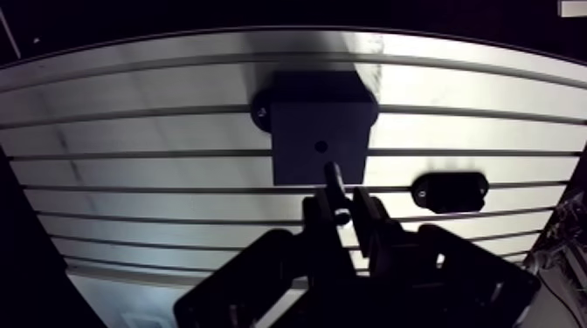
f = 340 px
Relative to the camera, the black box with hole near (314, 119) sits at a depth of 23.8 cm.
